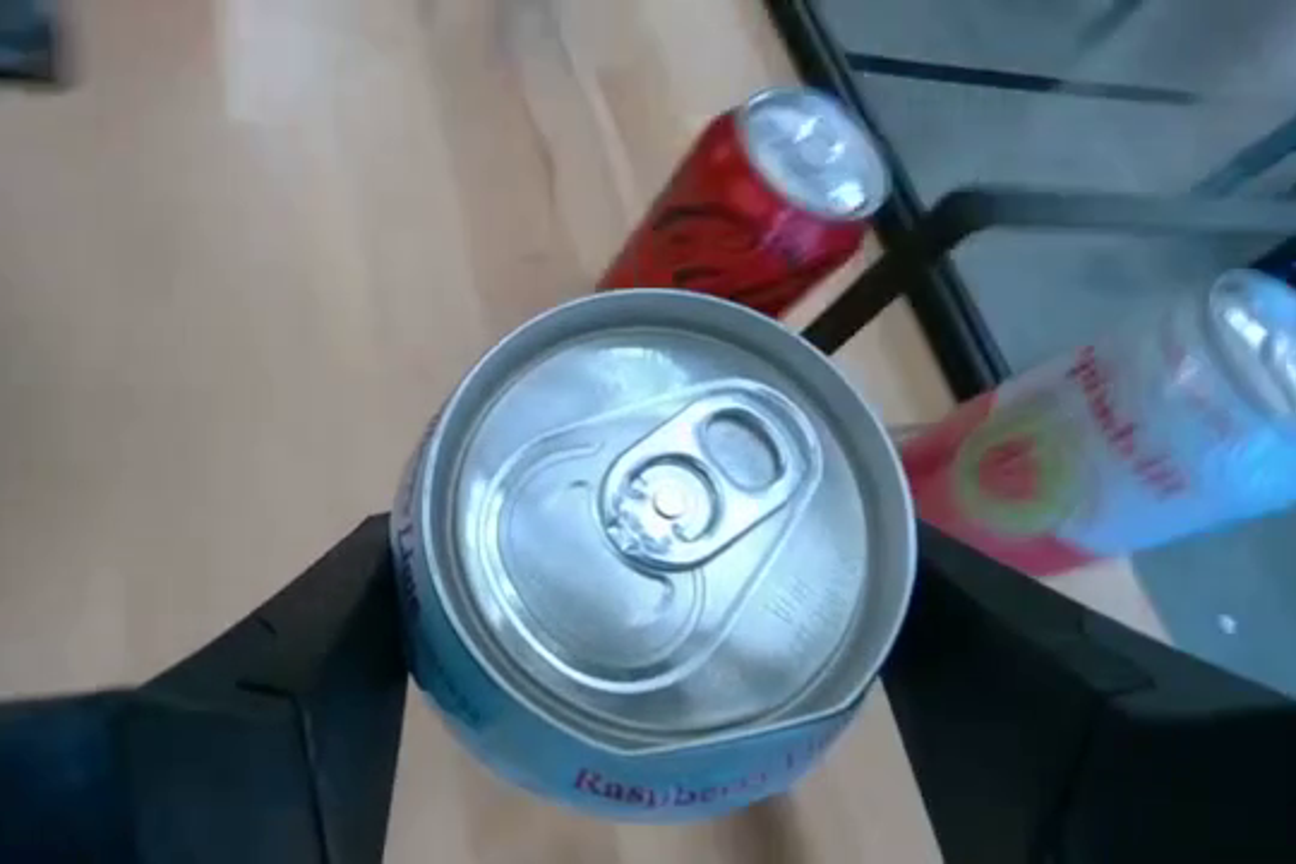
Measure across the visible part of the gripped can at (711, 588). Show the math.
Physical span: about 5.6 cm
Opposite edges: (426, 435), (871, 675)
Span in pixels = sqrt((871 - 426)^2 + (675 - 435)^2) = 506 px
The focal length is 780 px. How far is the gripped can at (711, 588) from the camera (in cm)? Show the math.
Depth = focal length * physical span / span in pixels = 780 * 5.6 / 506 = 8.6 cm
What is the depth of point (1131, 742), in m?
0.062
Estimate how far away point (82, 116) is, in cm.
30.2
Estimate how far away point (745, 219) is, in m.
0.243
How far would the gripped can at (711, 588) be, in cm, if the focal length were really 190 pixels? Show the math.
Depth = focal length * physical span / span in pixels = 190 * 5.6 / 506 = 2.1 cm
